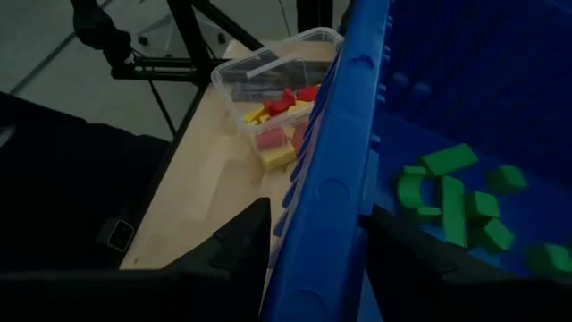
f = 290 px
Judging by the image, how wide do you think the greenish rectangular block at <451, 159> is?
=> 1.8 cm.
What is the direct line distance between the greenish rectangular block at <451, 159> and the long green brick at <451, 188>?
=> 2.5 cm.
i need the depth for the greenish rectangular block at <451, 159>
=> 22.6 cm.
